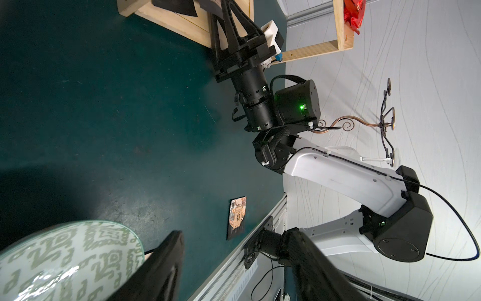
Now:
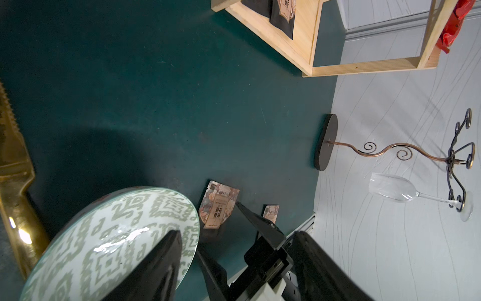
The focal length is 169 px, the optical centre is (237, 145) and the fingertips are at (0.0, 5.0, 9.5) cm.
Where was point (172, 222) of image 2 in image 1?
[114, 249]
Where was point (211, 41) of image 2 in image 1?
[128, 48]
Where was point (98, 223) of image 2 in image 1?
[11, 278]
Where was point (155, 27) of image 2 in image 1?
[44, 44]
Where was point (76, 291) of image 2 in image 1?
out of view
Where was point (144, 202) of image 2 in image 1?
[72, 237]
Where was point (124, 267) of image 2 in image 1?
out of view
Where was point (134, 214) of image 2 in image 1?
[62, 254]
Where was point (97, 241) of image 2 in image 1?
[16, 297]
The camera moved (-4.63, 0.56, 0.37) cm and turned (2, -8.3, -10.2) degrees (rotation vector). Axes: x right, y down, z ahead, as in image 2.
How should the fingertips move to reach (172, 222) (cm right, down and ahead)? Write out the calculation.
Match in image 1: (114, 249)
Lens distortion: small
Corrected for the turn = (114, 249) rotated by (-2, 8.3, 10.2) degrees = (131, 227)
Shift in x = 131 - 172 = -41 px
Pixels from centre = 131 - 237 = -106 px
Depth = (focal length · move right - pixels from centre · move ahead) / shift = (169 · (-4.63) - (-106) · 0.37) / (-41) = (-782.47 - (-39.22)) / (-41) = -743.25 / (-41) = 18.1 cm
Right of the camera ≈ -7.0 cm
Down from the camera ≈ 7.8 cm
Offset = (right, down, depth) - fingertips = (-7.0, 7.8, 18.1) - (0.0, 5.0, 9.5) = (-7.0, 2.8, 8.6) cm
Is that point where the fingertips would close? no
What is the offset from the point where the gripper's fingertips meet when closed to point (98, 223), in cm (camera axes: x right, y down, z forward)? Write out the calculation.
Match in image 1: (11, 278)
Lens distortion: small
Corrected for the turn = (11, 278) rotated by (-2, 8.3, 10.2) degrees = (49, 230)
Shift in x = 49 - 98 = -49 px
Pixels from centre = 49 - 237 = -188 px
Depth = (focal length · move right - pixels from centre · move ahead) / shift = (169 · (-4.63) - (-188) · 0.37) / (-49) = (-782.47 - (-69.56)) / (-49) = -712.91 / (-49) = 14.5 cm
Right of the camera ≈ -12.0 cm
Down from the camera ≈ 6.3 cm
Offset = (right, down, depth) - fingertips = (-12.0, 6.3, 14.5) - (0.0, 5.0, 9.5) = (-12.0, 1.3, 5.0) cm
Is that point where the fingertips would close? no
